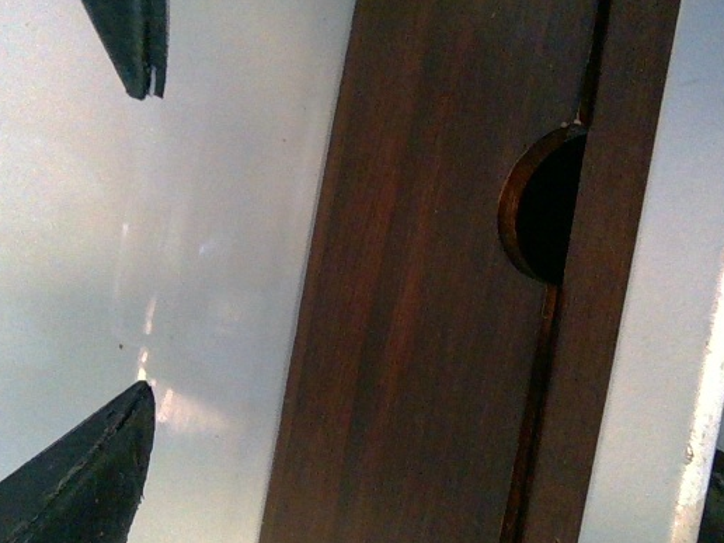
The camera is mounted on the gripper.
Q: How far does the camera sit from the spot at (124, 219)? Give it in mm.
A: I'd estimate 185 millimetres.
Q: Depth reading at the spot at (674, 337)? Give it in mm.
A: The camera is 80 millimetres from the spot at (674, 337).
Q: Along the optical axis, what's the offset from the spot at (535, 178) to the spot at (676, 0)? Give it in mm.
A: Looks like -53 millimetres.
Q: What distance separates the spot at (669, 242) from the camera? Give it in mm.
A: The spot at (669, 242) sits about 83 millimetres away.
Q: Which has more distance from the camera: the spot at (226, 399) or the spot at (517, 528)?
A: the spot at (226, 399)
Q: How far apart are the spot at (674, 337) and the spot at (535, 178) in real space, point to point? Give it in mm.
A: They're about 70 millimetres apart.
